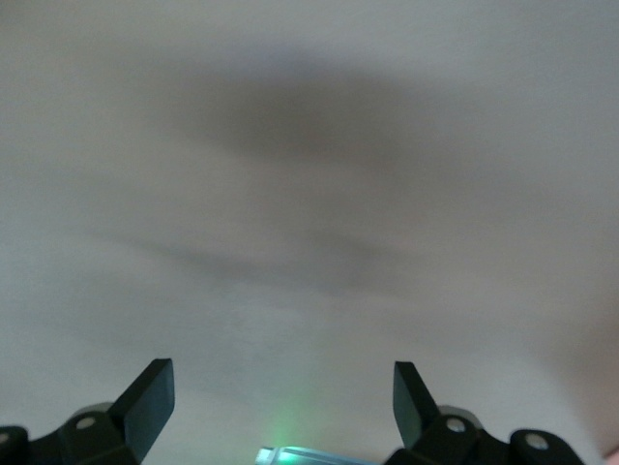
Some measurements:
Question: Depth estimate for the spot at pixel (x=288, y=356), please. Roughly is fine. Reply in plain English.
Answer: Somewhere near 25 centimeters.

Question: Quick one: depth of the spot at pixel (x=205, y=241)? Roughly is fine. Reply in plain English.
Answer: About 21 centimeters from the camera.

Question: Estimate how far from the lens the spot at pixel (x=524, y=274) is. Roughly is fine. Reply in plain English.
Answer: Roughly 20 centimeters from the viewpoint.

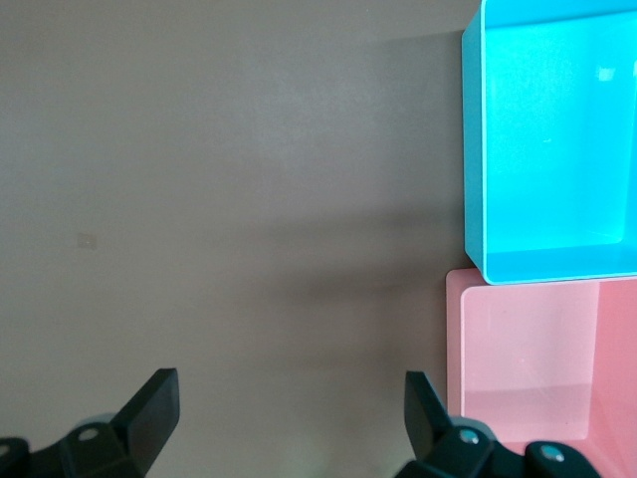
Question: Depth estimate for the spot at pixel (x=228, y=252), please. Roughly is fine. Reply in plain English.
Answer: Somewhere near 56 centimeters.

Question: Quick one: depth of the spot at pixel (x=486, y=404)? Roughly is fine. Reply in plain English.
Answer: About 60 centimeters from the camera.

Question: Estimate how far from the lens the spot at pixel (x=535, y=85) is. Roughly is fine. Reply in plain English.
Answer: Roughly 50 centimeters from the viewpoint.

